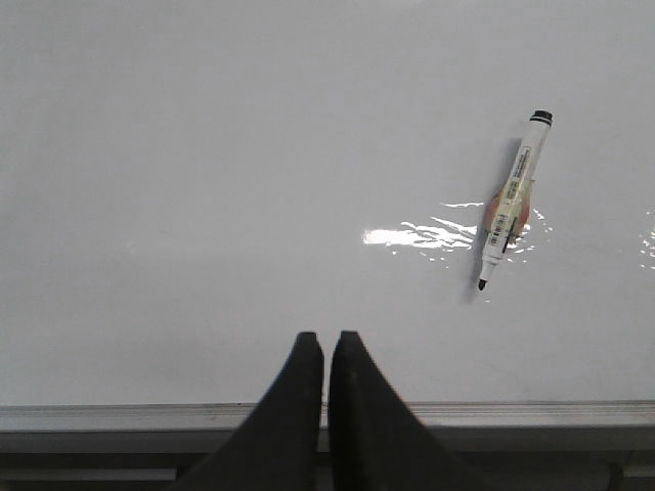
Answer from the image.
[request] Would the gripper have to move left or right to meet the whiteboard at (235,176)? Format: JSON
[reply] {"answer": "left"}
[request] Distance the end effector must still advance to draw level with the whiteboard, in millimetres? Format: JSON
[reply] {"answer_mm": 288}
